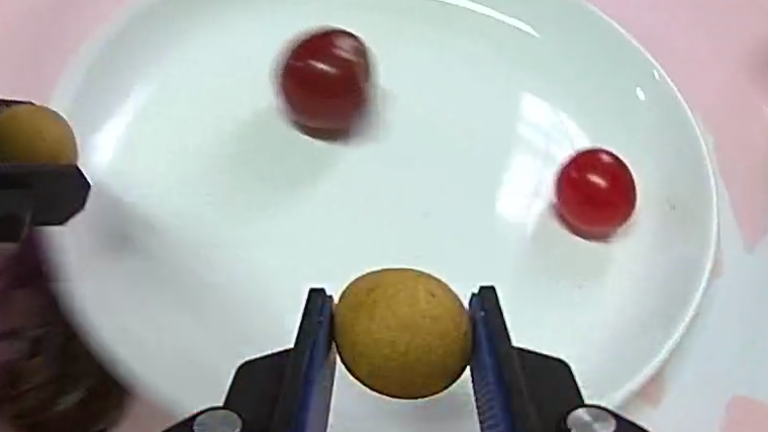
On the horizontal interval spanning the centers of the small yellow-green round fruit at <400, 322> and the cherry tomato at <596, 194>, which end, right or left, is the small yellow-green round fruit at <400, 322> at?
A. right
B. left
B
If a scanner bar swept this photo starting at its right side, which would it pass over later, the cherry tomato at <596, 194> or the small yellow-green round fruit at <400, 322>?
A. the small yellow-green round fruit
B. the cherry tomato
A
With +z pointing forward from the camera, does the small yellow-green round fruit at <400, 322> have the greater z coordinate compared with the cherry tomato at <596, 194>?
A. yes
B. no
B
